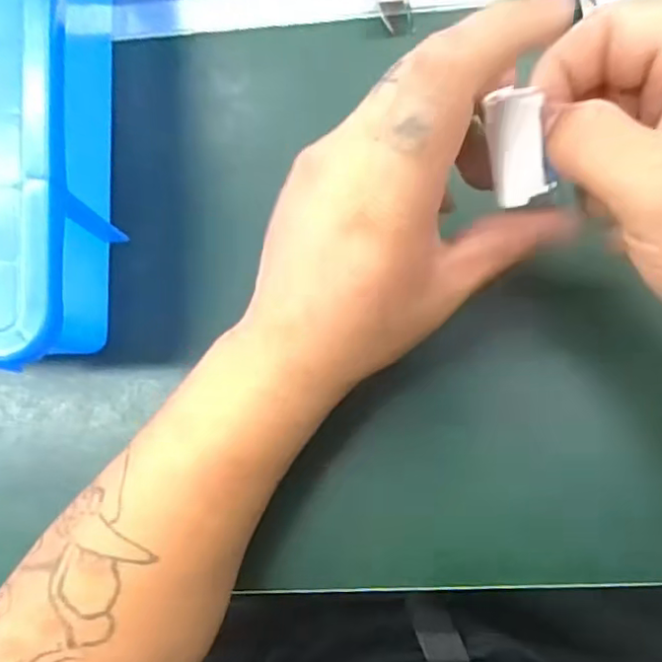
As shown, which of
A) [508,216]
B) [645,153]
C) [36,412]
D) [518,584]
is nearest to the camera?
[645,153]

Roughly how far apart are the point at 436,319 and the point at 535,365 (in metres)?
0.120

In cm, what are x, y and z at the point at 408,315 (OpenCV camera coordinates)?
(3.0, -0.4, 22.4)

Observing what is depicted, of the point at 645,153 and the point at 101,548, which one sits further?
the point at 101,548

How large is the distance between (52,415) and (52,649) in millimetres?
135

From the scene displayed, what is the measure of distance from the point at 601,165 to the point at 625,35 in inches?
1.78

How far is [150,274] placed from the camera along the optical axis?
337 millimetres

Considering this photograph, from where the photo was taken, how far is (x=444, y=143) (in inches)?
7.41

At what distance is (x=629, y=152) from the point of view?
0.180m

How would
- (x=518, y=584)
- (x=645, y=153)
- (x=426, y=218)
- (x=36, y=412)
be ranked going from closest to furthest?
(x=645, y=153), (x=426, y=218), (x=518, y=584), (x=36, y=412)

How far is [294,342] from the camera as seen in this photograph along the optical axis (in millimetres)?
227

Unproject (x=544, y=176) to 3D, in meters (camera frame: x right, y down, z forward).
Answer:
(0.073, -0.051, 0.207)

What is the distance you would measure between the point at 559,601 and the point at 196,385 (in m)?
0.283

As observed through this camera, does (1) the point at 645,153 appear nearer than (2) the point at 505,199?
Yes

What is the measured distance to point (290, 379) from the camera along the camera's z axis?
0.229 m

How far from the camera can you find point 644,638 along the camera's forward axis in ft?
1.047

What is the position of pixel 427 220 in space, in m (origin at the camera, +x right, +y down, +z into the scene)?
(0.033, -0.035, 0.203)

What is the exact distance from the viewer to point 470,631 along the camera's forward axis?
0.344 metres

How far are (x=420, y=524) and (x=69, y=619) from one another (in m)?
0.182

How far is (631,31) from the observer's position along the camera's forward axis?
197mm

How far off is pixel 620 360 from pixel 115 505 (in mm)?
263

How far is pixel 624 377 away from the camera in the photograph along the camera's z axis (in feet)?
1.006

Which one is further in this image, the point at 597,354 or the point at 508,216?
the point at 597,354
